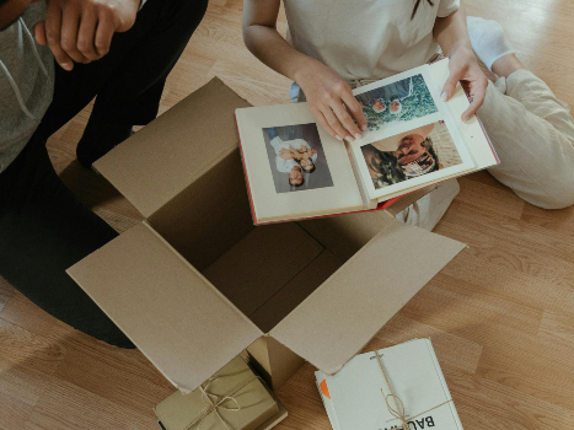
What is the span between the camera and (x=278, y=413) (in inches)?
39.1

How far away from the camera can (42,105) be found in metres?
0.85

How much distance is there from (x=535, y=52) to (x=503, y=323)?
0.78m

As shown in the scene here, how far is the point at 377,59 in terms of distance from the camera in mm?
974

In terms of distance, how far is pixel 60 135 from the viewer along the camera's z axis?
134 cm

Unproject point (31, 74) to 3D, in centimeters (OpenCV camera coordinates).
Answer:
(-38, -21, 82)

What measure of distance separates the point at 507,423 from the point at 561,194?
1.59ft

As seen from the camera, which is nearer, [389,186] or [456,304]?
[389,186]

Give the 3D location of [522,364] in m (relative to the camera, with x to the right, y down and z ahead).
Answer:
(0.46, 0.29, 1.07)

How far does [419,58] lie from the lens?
3.46ft

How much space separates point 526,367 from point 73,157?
1.09 metres

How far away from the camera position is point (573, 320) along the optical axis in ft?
3.64

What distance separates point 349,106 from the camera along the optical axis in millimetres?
823

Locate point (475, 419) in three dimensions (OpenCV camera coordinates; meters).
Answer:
(0.35, 0.38, 1.02)

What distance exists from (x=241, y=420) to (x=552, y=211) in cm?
81

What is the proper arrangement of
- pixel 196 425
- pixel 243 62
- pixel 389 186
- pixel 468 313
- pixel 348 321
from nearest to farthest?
1. pixel 348 321
2. pixel 389 186
3. pixel 196 425
4. pixel 468 313
5. pixel 243 62

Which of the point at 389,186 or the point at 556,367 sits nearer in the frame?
the point at 389,186

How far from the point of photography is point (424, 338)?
3.29 feet

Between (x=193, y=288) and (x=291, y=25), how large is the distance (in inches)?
21.3

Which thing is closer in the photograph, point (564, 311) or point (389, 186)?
point (389, 186)

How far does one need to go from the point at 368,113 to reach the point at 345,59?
7.5 inches

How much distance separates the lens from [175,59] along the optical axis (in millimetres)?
1091

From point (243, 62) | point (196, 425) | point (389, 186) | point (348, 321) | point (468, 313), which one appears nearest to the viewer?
point (348, 321)
